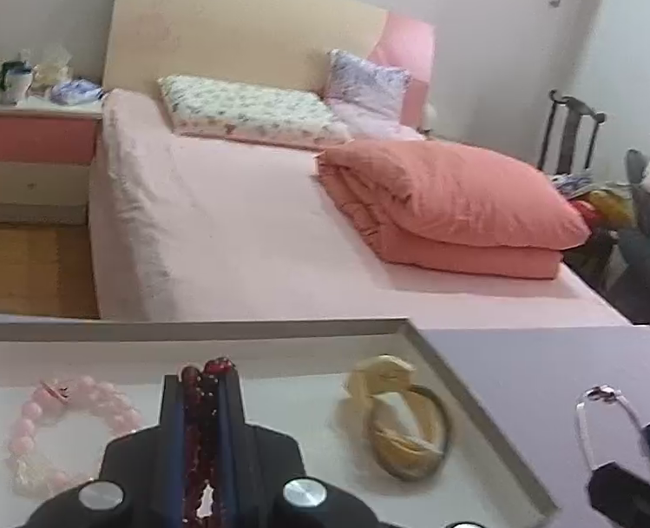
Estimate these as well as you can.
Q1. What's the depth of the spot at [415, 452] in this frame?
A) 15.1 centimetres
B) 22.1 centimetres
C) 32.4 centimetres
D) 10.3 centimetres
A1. C

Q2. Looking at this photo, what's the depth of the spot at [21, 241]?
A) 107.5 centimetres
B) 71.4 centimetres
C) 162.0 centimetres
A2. C

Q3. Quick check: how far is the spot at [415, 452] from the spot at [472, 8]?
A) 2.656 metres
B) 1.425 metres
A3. A

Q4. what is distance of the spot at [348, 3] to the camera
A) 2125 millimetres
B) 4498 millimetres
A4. A

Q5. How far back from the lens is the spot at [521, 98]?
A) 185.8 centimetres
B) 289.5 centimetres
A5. B

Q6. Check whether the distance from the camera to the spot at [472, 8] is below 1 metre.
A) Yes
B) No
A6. B

